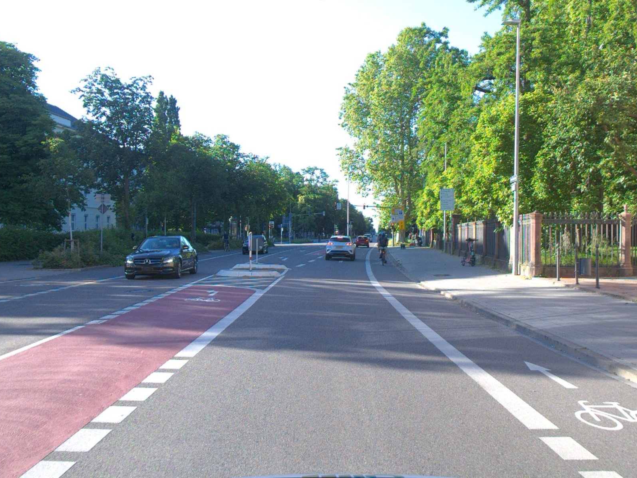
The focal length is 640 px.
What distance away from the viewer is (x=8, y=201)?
3863 centimetres

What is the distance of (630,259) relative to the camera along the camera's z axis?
24343 millimetres

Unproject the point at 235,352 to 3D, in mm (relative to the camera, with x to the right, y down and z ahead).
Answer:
(-1057, 1383, 8217)

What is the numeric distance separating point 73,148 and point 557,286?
27549mm

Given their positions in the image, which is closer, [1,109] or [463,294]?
[463,294]

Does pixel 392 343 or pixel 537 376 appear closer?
pixel 537 376

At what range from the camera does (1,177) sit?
131ft

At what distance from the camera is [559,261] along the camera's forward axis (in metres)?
20.1

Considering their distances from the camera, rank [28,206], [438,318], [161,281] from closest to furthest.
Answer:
[438,318] < [161,281] < [28,206]

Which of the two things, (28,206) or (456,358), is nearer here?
(456,358)

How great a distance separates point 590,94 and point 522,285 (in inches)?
311

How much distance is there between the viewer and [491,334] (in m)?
9.97

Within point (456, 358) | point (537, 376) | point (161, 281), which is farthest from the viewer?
point (161, 281)

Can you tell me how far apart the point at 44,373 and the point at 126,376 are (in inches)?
35.4

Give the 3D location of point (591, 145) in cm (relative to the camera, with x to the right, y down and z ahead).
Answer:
(901, -294, 2120)

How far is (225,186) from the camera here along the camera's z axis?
177 feet

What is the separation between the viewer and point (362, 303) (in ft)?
46.6

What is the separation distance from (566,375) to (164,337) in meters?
5.36

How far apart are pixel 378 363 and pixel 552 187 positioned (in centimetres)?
2035

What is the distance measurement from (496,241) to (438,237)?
3545cm

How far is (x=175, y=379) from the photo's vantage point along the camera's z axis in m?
6.71

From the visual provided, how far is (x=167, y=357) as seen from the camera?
25.5 ft

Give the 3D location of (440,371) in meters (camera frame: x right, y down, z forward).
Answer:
(1.36, 1.40, 7.17)
